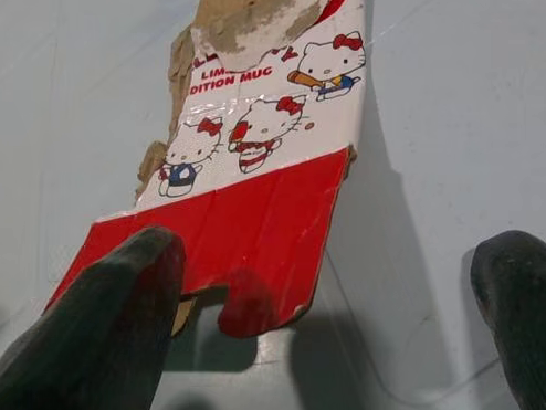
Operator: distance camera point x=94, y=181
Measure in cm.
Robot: Point x=94, y=181 sits about 19.7 centimeters away.
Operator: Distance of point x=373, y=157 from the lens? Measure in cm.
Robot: That's 13.4 centimeters.
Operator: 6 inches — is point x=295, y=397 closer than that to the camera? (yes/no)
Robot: yes
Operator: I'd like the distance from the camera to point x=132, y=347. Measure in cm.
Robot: 7.1 centimeters from the camera.
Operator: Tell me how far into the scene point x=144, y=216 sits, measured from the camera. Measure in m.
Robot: 0.160 meters.
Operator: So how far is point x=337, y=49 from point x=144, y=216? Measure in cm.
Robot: That's roughly 8.9 centimeters.
